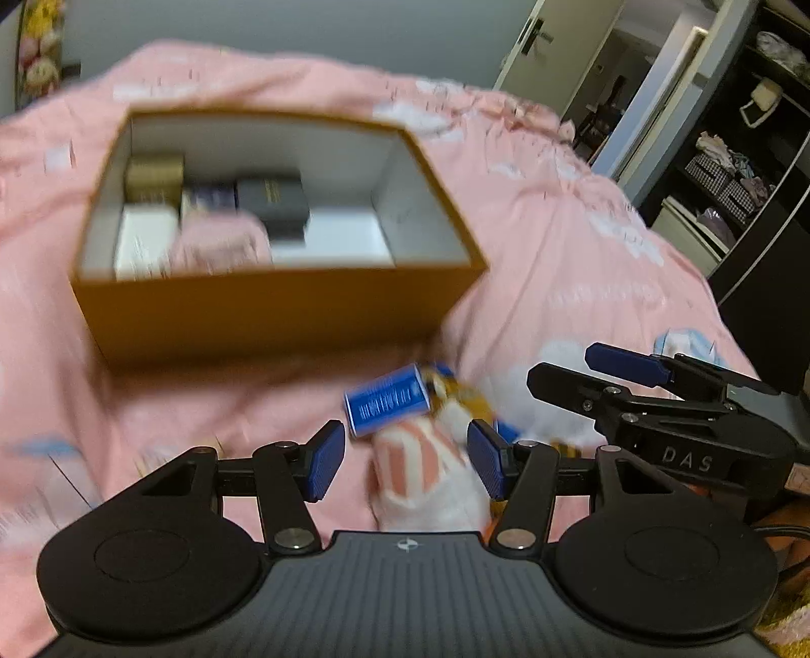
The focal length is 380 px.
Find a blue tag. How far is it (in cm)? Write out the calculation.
Position in the image: (395, 396)
Edge pixels: (347, 414), (424, 386)
Size in the image = √((424 - 347)² + (414 - 386)²) = 82 px
Actual size ≈ 6.0 cm
Depth = focal length · actual size / size in the image = 380 · 6.0 / 82 = 27.8 cm
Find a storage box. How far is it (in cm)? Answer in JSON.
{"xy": [409, 245], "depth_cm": 38.4}
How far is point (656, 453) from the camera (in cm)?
11.3
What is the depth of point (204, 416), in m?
0.230
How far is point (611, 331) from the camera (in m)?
0.294
